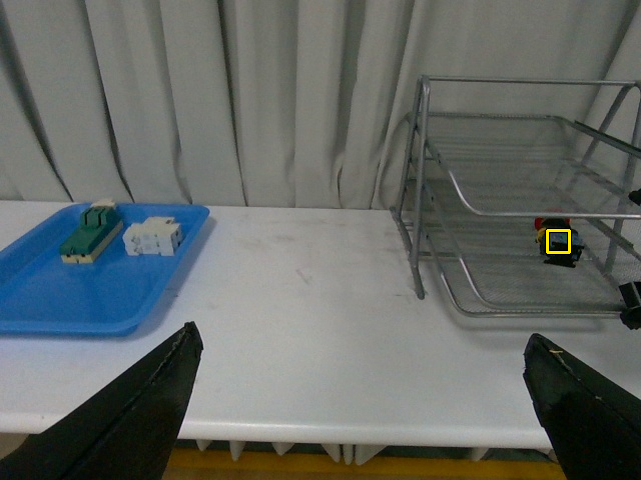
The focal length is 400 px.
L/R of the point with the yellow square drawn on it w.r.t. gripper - right
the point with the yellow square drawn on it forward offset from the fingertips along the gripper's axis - 30.3 cm
